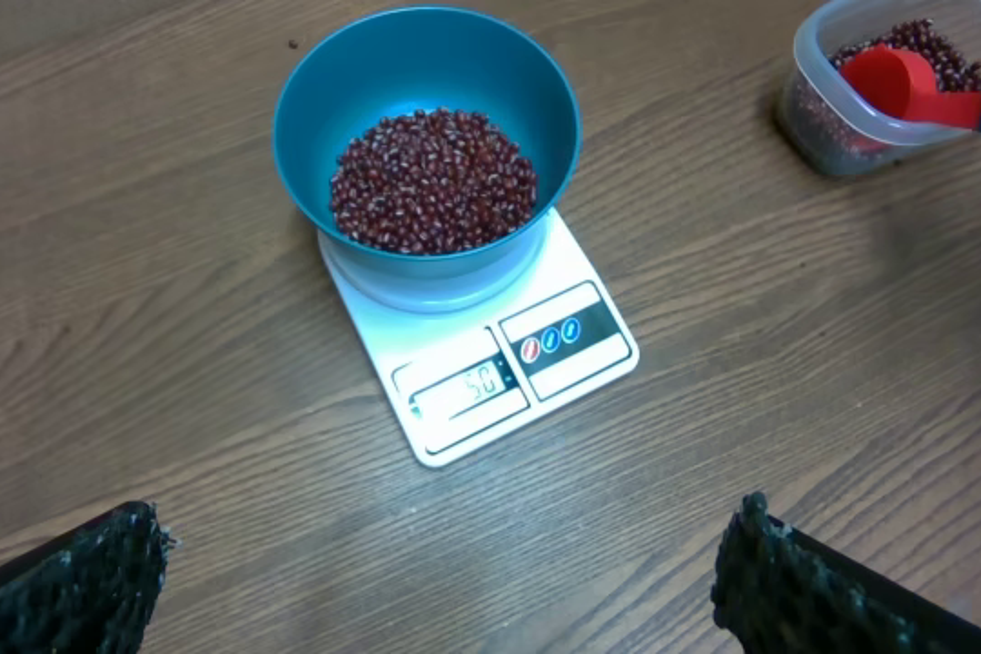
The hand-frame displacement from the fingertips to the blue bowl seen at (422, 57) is 1.8 cm to the left, 6.3 cm up and 33.8 cm forward.
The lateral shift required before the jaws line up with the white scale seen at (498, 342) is 2.9 cm to the right.
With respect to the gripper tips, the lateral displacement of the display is 1.5 cm to the right.
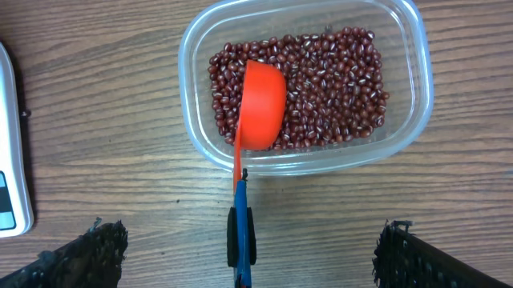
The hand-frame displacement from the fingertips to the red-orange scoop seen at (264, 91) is 0.6 cm to the right, 3.3 cm up and 9.0 cm forward.
